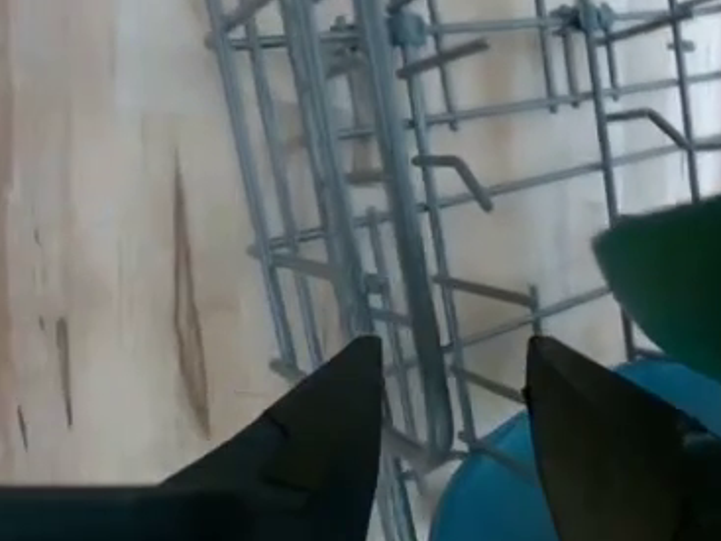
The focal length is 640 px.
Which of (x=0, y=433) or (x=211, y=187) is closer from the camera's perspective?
(x=0, y=433)

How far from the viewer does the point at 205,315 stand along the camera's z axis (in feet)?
0.752

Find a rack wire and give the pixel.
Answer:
(423,380)

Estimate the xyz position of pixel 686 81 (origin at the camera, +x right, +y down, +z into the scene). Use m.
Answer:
(0.195, -0.113, 0.365)

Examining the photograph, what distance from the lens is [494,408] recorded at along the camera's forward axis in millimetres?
304

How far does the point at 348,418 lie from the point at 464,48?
0.241 meters

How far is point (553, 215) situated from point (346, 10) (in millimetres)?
145

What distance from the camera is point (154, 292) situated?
220 mm

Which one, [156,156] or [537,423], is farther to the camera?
[156,156]

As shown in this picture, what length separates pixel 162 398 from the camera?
0.223 metres

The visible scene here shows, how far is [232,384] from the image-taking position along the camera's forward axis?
0.235m

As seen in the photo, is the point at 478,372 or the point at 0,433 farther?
the point at 478,372

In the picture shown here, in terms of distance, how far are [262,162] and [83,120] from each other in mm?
61

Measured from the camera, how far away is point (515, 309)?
30.7cm

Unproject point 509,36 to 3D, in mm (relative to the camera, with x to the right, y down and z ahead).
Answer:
(71, -111, 293)

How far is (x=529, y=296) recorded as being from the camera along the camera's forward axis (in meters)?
0.312

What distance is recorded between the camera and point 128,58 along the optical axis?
0.689ft

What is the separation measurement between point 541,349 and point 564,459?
1.8 centimetres
